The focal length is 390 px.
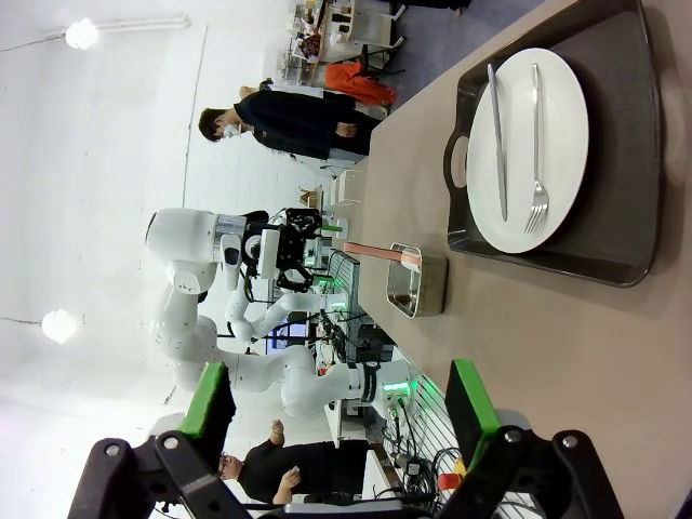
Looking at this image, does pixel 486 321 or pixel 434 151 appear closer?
pixel 486 321

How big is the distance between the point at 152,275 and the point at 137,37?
2.92 metres

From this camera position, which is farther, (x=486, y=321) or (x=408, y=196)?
(x=408, y=196)

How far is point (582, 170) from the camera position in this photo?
0.33 m

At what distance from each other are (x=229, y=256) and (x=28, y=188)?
4760 mm

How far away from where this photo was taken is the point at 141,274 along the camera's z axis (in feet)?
13.43

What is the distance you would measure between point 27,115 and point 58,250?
178.8cm

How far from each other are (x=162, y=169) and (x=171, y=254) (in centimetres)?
397.5

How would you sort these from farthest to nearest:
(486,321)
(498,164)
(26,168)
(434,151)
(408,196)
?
(26,168) → (408,196) → (434,151) → (486,321) → (498,164)

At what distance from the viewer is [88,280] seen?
3.92m

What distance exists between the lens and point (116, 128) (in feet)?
12.44

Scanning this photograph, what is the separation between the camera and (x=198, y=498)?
0.07 m

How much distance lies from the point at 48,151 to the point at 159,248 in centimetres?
459.6

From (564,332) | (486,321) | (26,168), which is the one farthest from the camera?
(26,168)

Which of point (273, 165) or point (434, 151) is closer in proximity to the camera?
point (434, 151)

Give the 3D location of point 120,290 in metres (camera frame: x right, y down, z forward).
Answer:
(-2.643, 0.262, 4.049)

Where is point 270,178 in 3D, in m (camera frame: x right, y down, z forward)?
(-0.864, -1.005, 4.307)

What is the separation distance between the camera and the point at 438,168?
745 mm

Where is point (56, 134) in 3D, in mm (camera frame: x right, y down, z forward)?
(-3469, -1591, 3578)

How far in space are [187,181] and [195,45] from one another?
166.4 cm

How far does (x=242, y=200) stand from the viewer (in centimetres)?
426.8

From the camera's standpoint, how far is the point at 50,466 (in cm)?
252.6

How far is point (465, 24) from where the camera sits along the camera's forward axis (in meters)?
2.31
